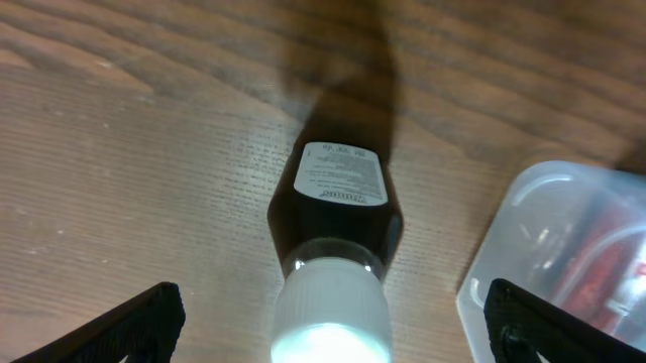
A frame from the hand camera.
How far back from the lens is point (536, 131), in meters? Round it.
The camera is 0.16 m from point (536, 131).
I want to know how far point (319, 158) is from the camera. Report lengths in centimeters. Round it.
Its depth is about 14 cm.
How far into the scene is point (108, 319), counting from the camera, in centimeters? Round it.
Point (108, 319) sits about 7 cm away.
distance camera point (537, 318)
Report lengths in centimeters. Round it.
Somewhere near 7 cm.
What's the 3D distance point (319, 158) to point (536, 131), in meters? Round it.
The distance is about 0.11 m.
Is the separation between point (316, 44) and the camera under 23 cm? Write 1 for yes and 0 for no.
1
